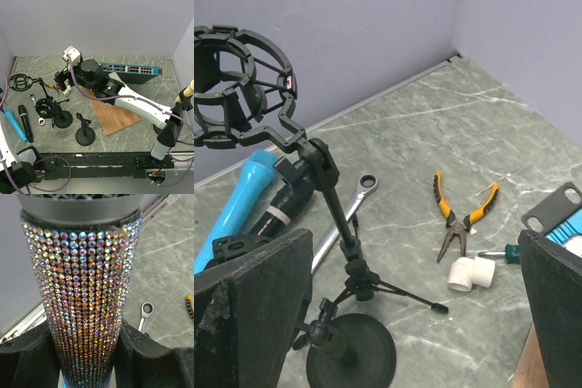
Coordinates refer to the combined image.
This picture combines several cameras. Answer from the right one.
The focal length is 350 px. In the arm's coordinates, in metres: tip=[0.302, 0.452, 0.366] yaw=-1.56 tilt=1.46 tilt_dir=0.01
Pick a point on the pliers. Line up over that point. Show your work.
Pliers: pixel (457, 226)
Where the gripper would land: (417, 363)
Gap right in the picture ≈ 0.057 m
Gap up in the picture ≈ 0.186 m
Picture right, in the arm's axes = (cos(yaw), sin(yaw)) = (cos(-1.56), sin(-1.56)) = (0.011, -1.000)
Picture up, in the arm's axes = (-sin(yaw), cos(yaw)) = (1.000, 0.011)
Move = gap right * picture right + gap up * picture up = 0.057 * (0.011, -1.000) + 0.186 * (1.000, 0.011) = (0.187, -0.055) m
Goal = tip + move = (0.302, 0.452) + (0.187, -0.055) = (0.489, 0.397) m
Distance to move = sqrt(0.187^2 + (-0.055)^2) = 0.195 m
Lined up before moving (within 0.02 m)? 0.195 >= 0.02, so no
